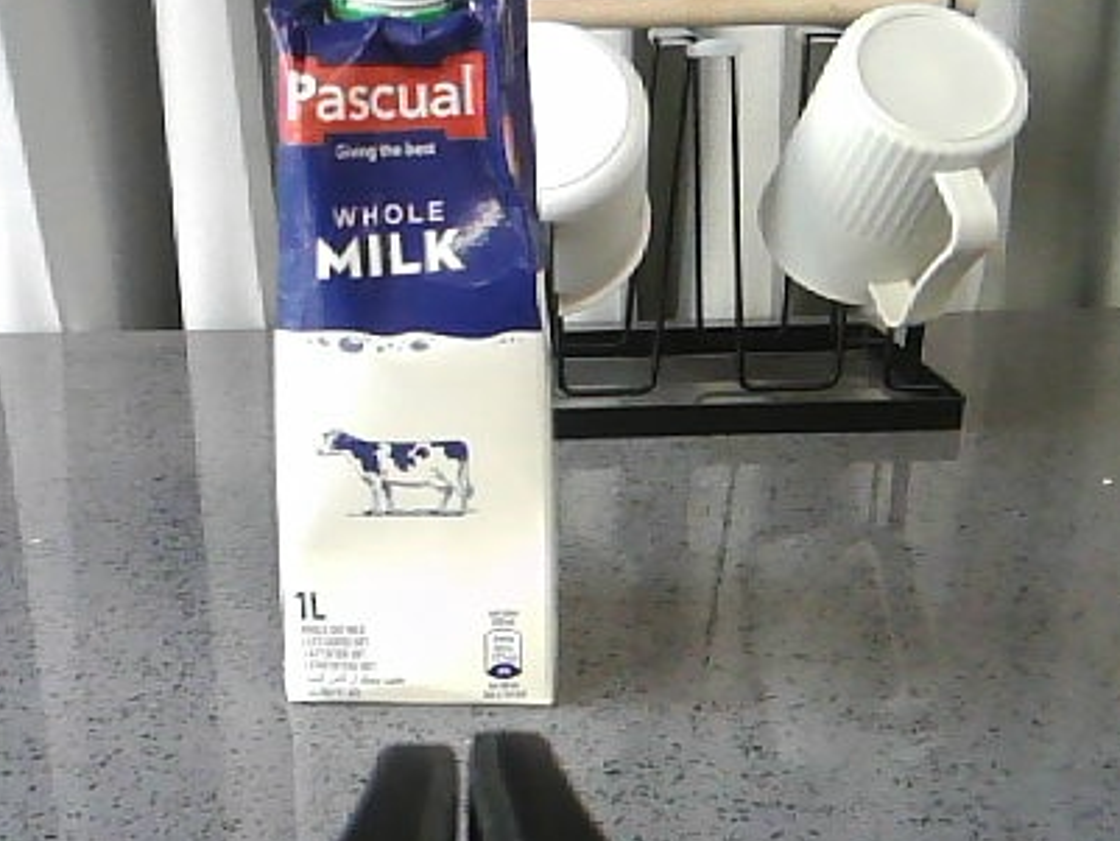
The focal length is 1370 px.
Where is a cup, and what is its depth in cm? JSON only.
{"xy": [878, 210], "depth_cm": 53.4}
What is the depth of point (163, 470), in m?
0.559
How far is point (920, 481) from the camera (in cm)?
53.0
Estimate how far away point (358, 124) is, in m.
0.319
